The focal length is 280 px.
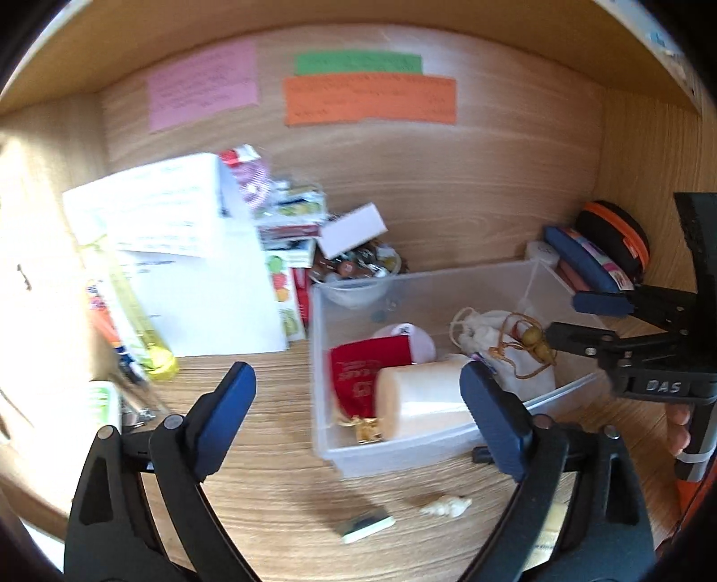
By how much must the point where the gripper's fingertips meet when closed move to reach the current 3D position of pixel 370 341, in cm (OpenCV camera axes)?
(1.0, 0.9, 9.6)

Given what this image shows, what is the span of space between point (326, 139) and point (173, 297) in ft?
0.786

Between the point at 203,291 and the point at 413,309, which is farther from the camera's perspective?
the point at 413,309

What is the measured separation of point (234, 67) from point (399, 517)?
449 millimetres

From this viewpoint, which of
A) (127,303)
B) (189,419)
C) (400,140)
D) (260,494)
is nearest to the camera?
(189,419)

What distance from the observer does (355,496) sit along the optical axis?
16.0 centimetres

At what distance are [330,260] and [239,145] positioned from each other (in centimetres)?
17.8

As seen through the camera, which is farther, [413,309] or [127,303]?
[413,309]

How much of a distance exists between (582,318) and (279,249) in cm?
30.0

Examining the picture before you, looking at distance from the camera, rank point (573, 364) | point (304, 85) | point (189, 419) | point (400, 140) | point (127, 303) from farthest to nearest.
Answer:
1. point (400, 140)
2. point (304, 85)
3. point (573, 364)
4. point (127, 303)
5. point (189, 419)

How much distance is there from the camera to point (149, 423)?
0.194 meters

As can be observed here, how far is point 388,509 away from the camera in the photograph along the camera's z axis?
14.9 cm

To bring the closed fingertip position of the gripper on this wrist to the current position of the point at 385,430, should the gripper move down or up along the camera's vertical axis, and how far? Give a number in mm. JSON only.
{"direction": "down", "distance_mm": 62}

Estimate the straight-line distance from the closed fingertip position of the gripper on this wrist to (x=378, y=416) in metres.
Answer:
0.080

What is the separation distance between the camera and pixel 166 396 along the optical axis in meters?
0.225

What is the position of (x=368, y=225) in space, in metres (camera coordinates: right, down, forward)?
(0.010, -0.066, 0.280)

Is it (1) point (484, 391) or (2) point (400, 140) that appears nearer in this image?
(1) point (484, 391)

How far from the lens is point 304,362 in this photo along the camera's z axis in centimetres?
26.8

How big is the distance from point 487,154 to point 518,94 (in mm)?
109

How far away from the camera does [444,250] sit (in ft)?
1.281

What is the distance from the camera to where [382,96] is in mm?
260

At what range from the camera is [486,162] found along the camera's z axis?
320 millimetres

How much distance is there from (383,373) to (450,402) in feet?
0.163

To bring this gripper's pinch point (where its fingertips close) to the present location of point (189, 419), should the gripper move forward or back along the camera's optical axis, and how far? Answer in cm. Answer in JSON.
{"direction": "back", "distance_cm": 6.2}

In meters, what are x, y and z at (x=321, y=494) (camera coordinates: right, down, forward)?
(-0.028, 0.153, 0.161)

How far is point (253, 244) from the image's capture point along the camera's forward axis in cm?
21.2

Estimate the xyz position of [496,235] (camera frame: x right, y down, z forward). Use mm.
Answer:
(217, -84, 388)
